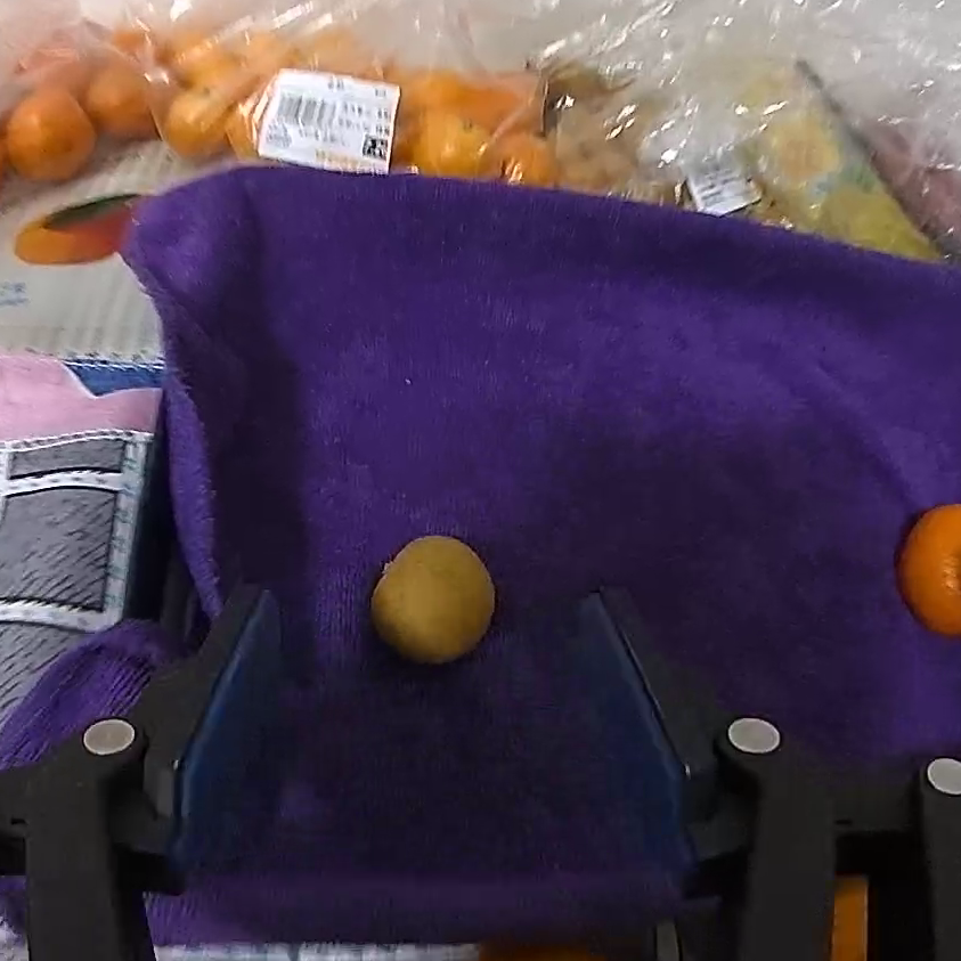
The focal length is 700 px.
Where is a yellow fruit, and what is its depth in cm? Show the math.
Pixel: (432, 597)
Edge pixels: (395, 651), (474, 551)
Span in the image = √((474 - 395)² + (651 - 551)²) = 127 px
Physical span ≈ 2.8 cm
Depth = focal length × physical span / span in the image = 700 × 2.8 / 127 = 15.4 cm
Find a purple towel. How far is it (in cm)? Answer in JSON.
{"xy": [592, 407], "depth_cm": 21.1}
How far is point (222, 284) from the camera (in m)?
0.184
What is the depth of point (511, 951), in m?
0.107
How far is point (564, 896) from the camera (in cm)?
10.4
